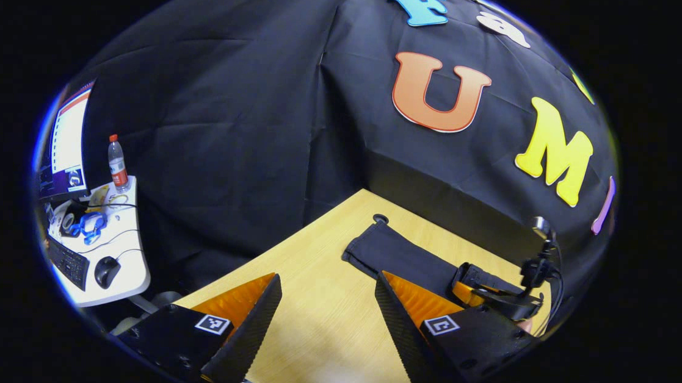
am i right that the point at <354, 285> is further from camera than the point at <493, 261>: no
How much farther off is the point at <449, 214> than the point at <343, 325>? The depth of the point at <449, 214> exceeds that of the point at <343, 325> by 0.344 meters.
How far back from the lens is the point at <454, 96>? By my estimate, the point at <454, 96> is 0.471 meters from the camera.
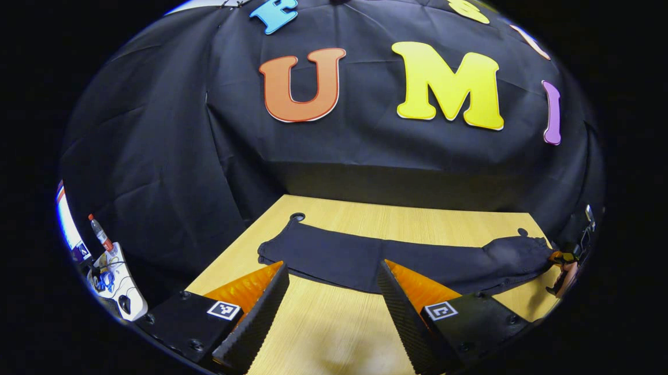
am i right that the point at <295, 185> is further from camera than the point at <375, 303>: yes
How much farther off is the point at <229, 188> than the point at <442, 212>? The depth of the point at <229, 188> exceeds that of the point at <442, 212> by 0.173 meters.
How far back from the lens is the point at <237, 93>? By my estimate, the point at <237, 93> is 0.578 meters from the camera.
